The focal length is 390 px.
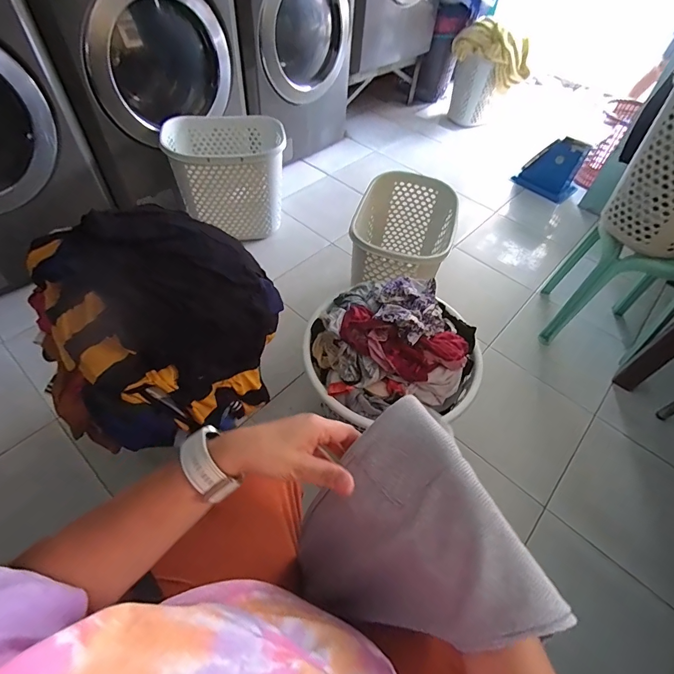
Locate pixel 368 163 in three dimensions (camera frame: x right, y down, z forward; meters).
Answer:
(0.165, -0.923, 2.051)

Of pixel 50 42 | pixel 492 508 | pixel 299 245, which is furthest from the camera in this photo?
pixel 299 245

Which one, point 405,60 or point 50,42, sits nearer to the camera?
point 50,42

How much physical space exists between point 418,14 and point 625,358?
6.670ft

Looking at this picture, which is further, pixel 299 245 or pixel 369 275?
pixel 299 245

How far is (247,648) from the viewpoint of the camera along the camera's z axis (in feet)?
0.915

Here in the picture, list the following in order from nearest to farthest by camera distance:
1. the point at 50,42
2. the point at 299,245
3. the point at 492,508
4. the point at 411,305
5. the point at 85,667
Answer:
the point at 85,667, the point at 492,508, the point at 411,305, the point at 50,42, the point at 299,245

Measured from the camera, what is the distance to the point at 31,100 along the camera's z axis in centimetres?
113.9

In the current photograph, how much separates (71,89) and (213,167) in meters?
0.464

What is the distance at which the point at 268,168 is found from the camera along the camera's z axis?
4.648 feet

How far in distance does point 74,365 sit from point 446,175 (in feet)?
7.724

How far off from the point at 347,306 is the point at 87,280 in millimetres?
559

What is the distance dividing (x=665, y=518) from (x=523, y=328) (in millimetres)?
709

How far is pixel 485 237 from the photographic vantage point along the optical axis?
176.9 cm

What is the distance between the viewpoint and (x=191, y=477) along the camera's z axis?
1.169ft

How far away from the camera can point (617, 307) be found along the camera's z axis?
1517mm

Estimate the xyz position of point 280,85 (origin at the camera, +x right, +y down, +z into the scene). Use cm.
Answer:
(-25.1, -112.0, 172.0)

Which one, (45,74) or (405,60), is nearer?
(45,74)

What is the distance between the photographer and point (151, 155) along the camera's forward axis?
146.9 centimetres

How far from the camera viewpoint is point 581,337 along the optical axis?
1.379 m

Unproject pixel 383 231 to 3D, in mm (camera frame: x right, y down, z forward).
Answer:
(181, -404, 1483)

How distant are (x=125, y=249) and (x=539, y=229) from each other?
209.8 centimetres

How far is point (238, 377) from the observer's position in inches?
32.51
